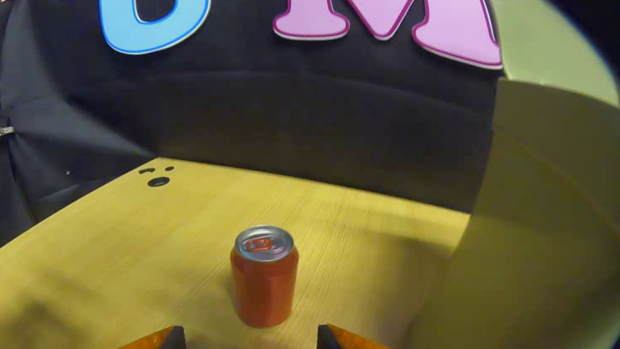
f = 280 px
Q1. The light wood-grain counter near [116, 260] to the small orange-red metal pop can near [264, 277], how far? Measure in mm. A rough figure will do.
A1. 274 mm

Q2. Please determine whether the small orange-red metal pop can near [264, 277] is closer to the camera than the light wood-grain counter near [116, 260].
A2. yes

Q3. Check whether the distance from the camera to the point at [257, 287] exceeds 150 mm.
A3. yes

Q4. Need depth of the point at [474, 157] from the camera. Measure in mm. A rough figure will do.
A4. 425 mm

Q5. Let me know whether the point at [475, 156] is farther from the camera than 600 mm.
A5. no

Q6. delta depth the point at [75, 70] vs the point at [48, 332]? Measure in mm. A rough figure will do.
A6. 306 mm

